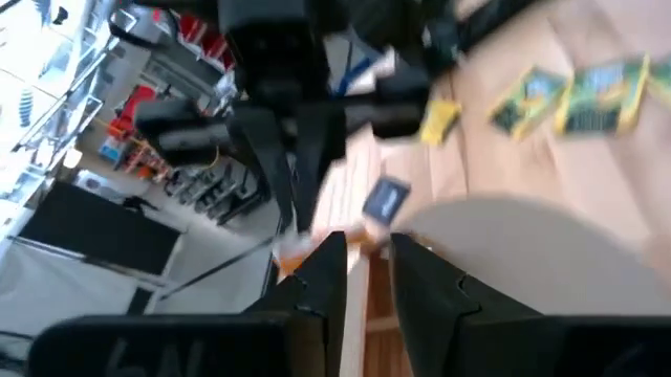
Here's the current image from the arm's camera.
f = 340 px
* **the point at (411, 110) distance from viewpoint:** 0.22 m
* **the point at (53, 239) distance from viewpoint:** 3.65 m
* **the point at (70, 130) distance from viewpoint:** 4.08 m
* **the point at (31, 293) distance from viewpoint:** 3.41 m
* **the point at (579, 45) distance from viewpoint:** 0.37 m
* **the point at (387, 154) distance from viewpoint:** 0.55 m
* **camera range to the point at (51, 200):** 3.76 m
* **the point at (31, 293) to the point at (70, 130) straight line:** 1.91 m
